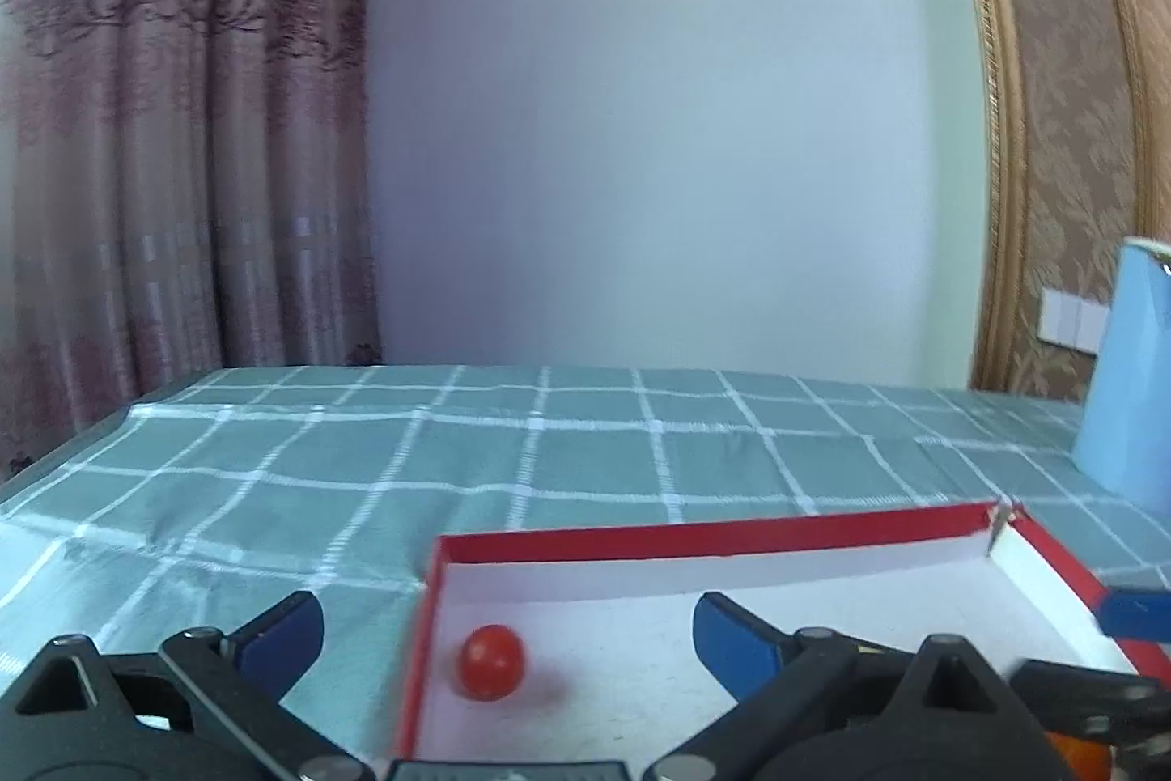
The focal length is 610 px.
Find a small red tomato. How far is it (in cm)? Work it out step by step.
Pixel: (492, 656)
Edges: (458, 662), (525, 662)
Apparent span = 525 - 458 = 67 px
Real span ≈ 2.5 cm
Depth = focal length × real span / apparent span = 610 × 2.5 / 67 = 22.8 cm
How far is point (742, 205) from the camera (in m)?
0.999
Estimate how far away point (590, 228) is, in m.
1.121
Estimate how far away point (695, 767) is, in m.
0.060
